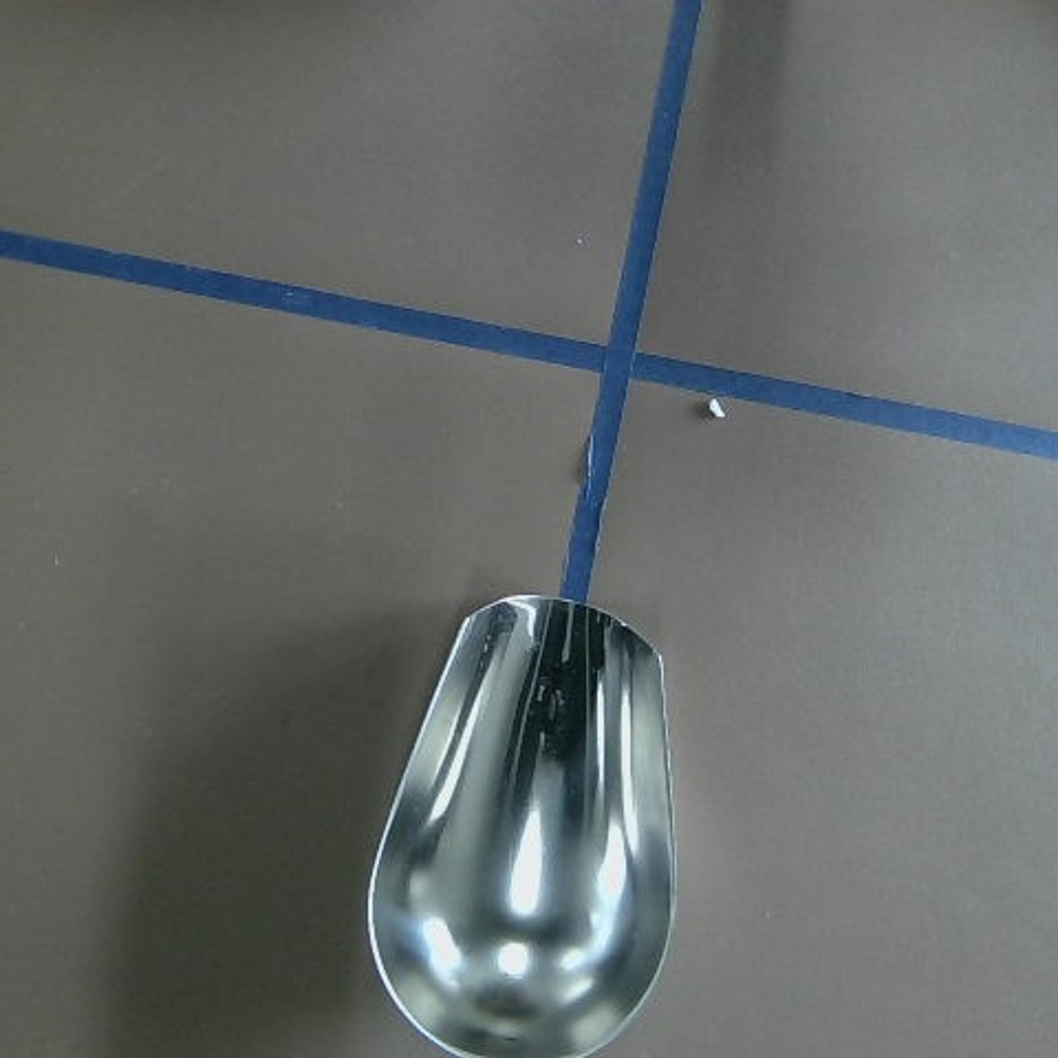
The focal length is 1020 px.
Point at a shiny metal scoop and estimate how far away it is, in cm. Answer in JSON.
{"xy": [525, 860], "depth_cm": 34.1}
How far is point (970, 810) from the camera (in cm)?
36.7
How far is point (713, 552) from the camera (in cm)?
37.0
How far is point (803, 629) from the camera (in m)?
0.37
